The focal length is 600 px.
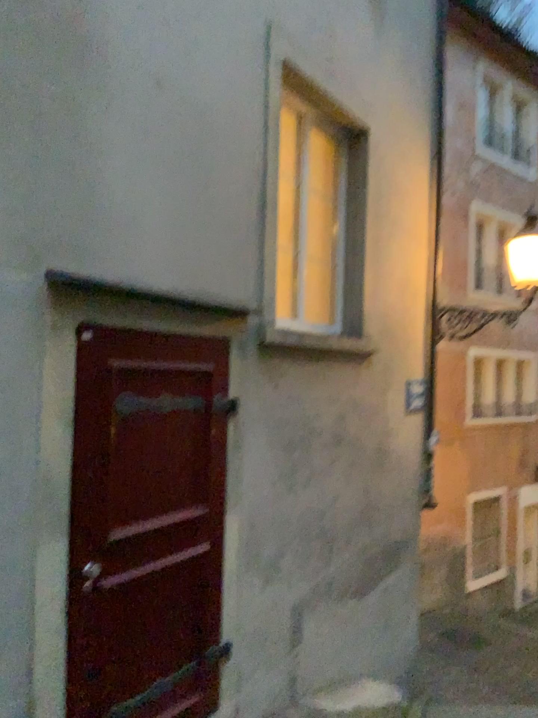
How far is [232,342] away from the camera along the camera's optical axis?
335 centimetres

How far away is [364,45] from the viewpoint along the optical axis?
4.14 metres

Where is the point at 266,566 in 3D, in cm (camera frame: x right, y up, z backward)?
(-1, -133, -368)

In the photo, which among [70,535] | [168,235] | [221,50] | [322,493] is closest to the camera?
[70,535]

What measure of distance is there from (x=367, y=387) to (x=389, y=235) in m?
1.21

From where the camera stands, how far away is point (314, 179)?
453 centimetres

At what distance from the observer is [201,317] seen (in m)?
3.00

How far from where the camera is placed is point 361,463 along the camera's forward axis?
14.5 feet

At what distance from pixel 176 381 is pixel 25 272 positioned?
917mm

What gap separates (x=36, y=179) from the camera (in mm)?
2232

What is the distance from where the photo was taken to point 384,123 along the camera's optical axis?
4590mm

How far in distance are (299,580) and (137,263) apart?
8.27ft

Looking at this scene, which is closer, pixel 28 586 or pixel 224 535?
pixel 28 586

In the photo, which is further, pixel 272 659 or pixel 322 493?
pixel 322 493

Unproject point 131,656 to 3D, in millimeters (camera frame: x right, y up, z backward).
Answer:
(-608, -1361, -2662)

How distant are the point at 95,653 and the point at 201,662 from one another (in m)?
0.67

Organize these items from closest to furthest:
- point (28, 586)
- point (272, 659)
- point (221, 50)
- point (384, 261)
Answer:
point (28, 586), point (221, 50), point (272, 659), point (384, 261)

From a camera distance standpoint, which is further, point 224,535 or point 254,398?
point 254,398

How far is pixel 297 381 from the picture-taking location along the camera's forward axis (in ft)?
12.8

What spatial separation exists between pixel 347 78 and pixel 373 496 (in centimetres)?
308

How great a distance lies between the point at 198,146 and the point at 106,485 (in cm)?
173

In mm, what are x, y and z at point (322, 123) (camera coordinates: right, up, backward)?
(413, 1730, -4535)

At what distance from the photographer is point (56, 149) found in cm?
231
